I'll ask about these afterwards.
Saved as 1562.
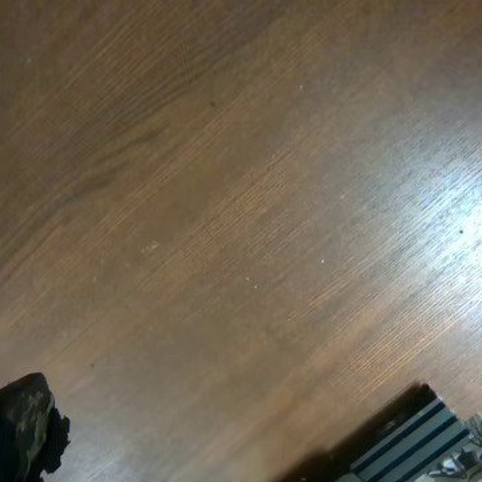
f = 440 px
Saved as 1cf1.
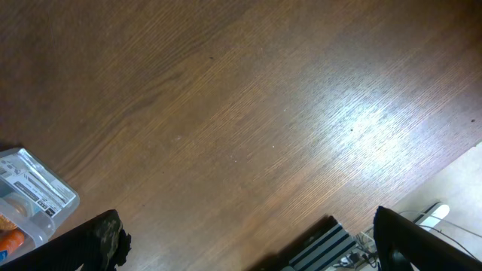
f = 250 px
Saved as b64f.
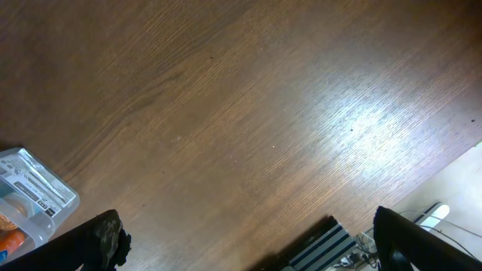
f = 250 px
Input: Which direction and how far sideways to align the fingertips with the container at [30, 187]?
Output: left: 25.2 centimetres
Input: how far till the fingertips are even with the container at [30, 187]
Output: 16.5 centimetres
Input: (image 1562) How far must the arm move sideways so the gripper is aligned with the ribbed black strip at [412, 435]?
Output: right: 13.5 centimetres
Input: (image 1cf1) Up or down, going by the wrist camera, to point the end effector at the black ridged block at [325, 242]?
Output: down
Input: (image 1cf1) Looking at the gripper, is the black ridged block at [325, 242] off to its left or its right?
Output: right
